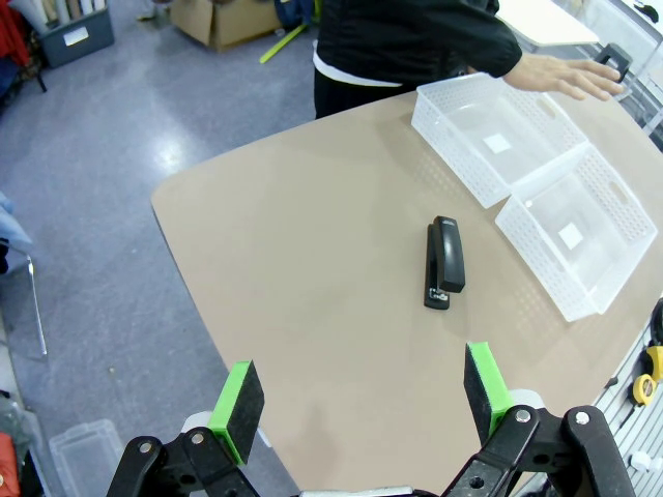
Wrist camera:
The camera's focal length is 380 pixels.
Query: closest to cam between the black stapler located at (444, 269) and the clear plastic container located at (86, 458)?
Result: the black stapler
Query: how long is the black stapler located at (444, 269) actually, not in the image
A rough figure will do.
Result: approx. 0.12m
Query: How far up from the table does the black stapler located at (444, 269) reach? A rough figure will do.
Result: approx. 0.06m
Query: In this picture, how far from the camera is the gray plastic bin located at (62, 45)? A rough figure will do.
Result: approx. 1.72m
